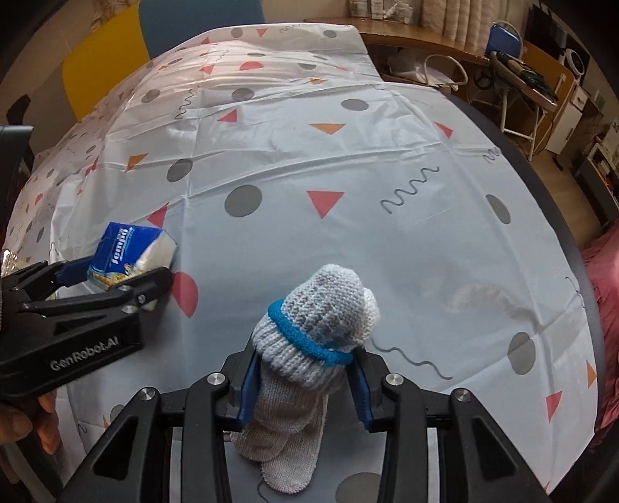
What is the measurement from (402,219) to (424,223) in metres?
0.02

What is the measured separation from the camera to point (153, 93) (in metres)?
0.22

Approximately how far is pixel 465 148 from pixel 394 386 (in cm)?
24.2

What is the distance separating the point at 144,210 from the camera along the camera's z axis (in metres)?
0.19

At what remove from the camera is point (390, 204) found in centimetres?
16.1

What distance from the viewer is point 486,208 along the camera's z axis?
151 mm

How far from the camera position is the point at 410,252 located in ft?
0.48

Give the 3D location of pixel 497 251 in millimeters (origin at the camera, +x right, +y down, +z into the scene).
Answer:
(146, -14, 136)

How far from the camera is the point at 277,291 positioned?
145 mm

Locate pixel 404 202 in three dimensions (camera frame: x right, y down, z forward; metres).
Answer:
(0.075, -0.050, 0.160)

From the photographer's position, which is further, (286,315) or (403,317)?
(403,317)

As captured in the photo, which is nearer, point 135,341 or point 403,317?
point 135,341

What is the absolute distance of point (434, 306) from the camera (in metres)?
0.13

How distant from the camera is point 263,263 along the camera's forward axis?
153 millimetres

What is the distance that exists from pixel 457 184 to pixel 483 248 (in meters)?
0.06

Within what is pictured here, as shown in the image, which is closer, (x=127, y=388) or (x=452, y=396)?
(x=452, y=396)

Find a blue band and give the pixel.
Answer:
(299, 336)

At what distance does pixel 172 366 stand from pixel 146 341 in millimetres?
30
